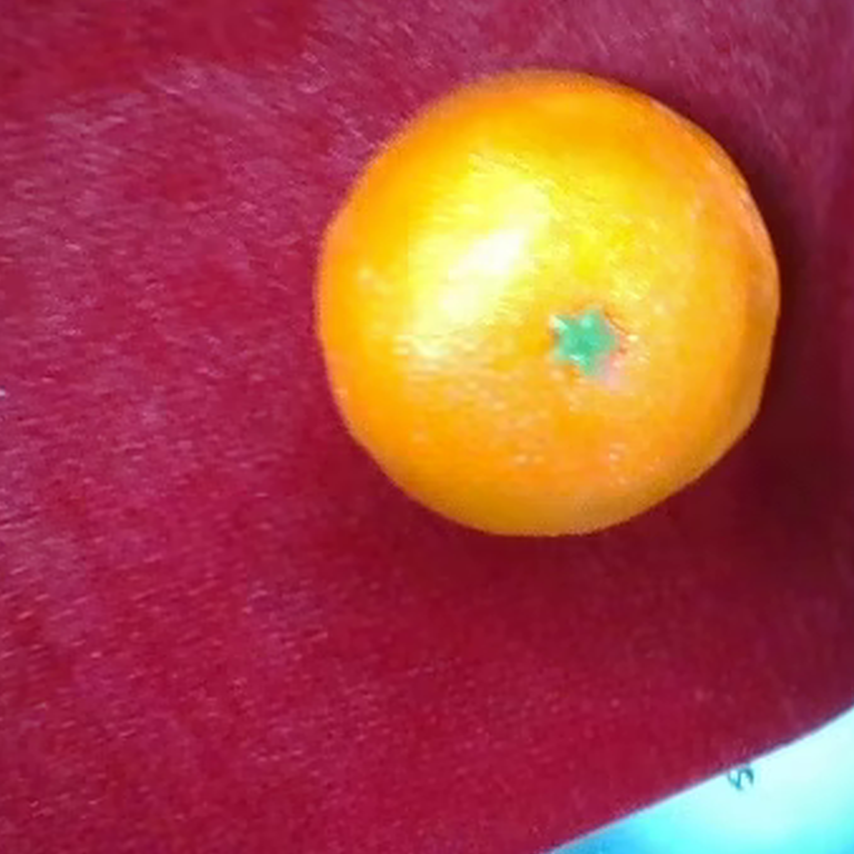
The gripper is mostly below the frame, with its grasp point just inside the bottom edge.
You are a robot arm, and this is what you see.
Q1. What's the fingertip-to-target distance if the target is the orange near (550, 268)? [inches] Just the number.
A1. 4.4

